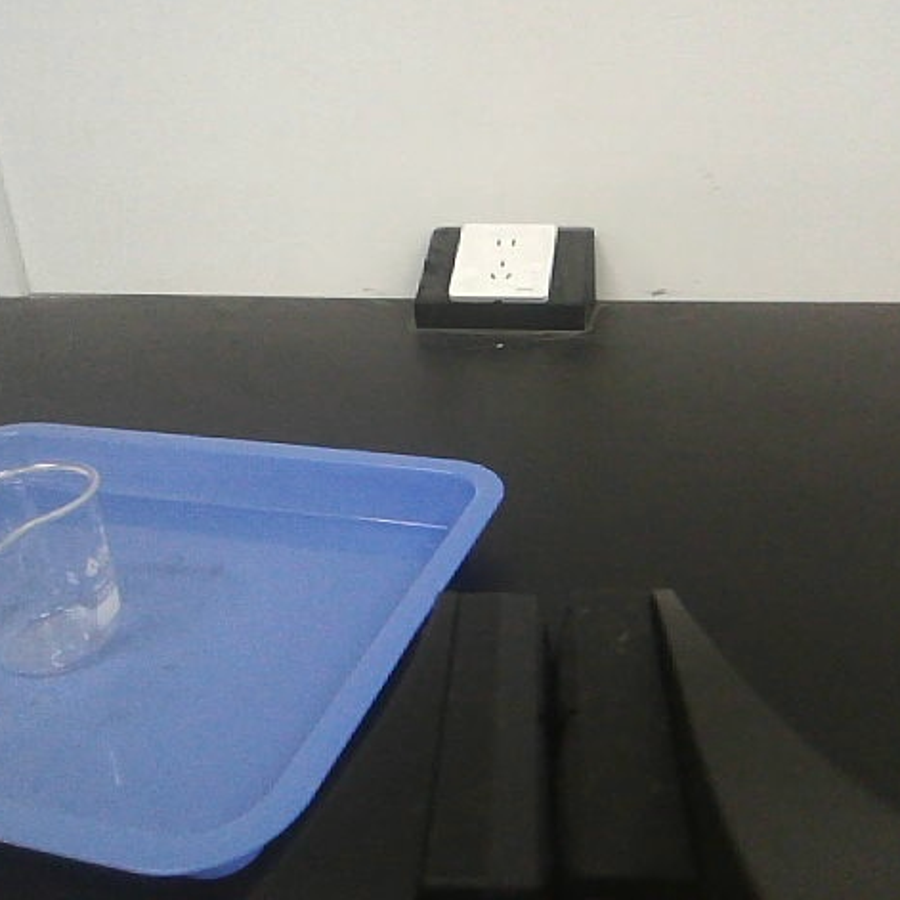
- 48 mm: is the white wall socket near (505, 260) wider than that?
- Yes
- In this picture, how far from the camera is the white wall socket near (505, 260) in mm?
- 817 mm
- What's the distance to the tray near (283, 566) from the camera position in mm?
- 464 mm
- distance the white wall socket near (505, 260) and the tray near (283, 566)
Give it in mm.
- 419 mm
